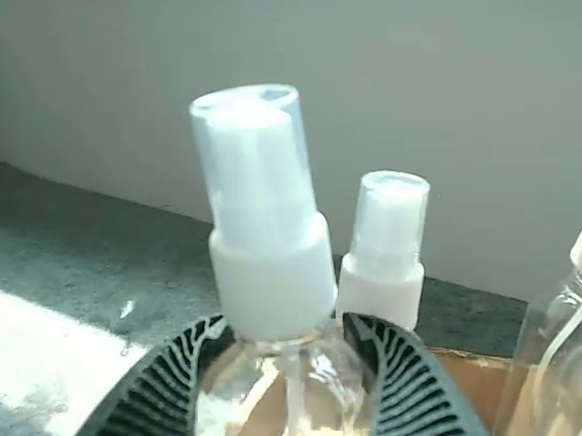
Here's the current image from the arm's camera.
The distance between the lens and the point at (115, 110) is forty-eight centimetres.
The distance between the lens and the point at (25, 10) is forty-nine centimetres.
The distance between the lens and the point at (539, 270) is thirty-four centimetres.
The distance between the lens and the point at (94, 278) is thirty-seven centimetres.
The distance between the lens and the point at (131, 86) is forty-six centimetres.
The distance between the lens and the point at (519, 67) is thirty-one centimetres.
